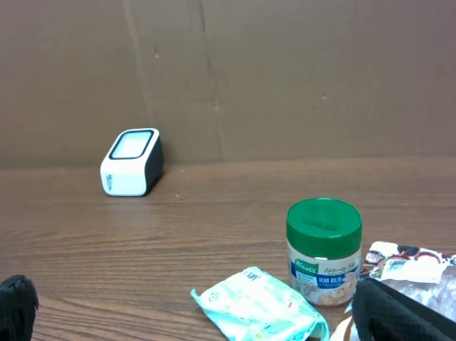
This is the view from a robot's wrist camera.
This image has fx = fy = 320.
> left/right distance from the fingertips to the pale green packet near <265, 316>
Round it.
2in to the right.
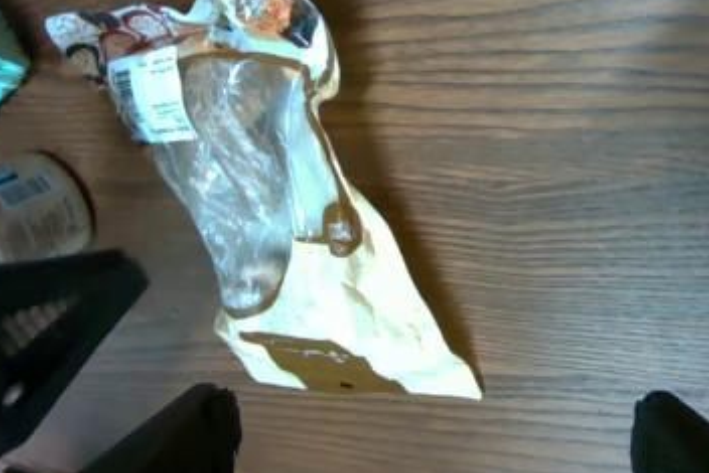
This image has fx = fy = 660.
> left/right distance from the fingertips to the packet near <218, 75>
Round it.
4in to the left.
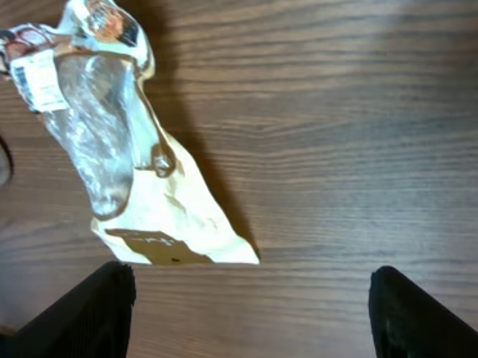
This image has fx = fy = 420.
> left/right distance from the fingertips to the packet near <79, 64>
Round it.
5in to the left.
